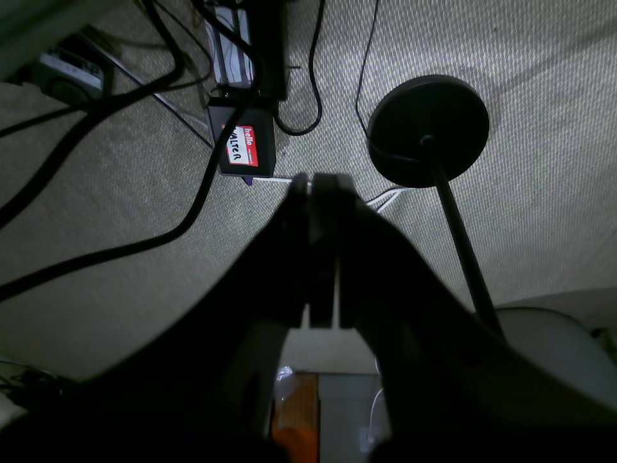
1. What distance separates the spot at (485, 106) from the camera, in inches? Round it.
21 inches, roughly.
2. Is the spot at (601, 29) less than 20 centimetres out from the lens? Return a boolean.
false
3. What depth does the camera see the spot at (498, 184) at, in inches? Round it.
That's 25 inches.
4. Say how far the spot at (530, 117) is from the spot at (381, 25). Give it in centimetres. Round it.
28 centimetres or so.
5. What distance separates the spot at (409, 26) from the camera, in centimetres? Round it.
Maybe 46 centimetres.
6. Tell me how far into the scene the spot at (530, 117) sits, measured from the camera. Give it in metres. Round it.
About 0.54 metres from the camera.
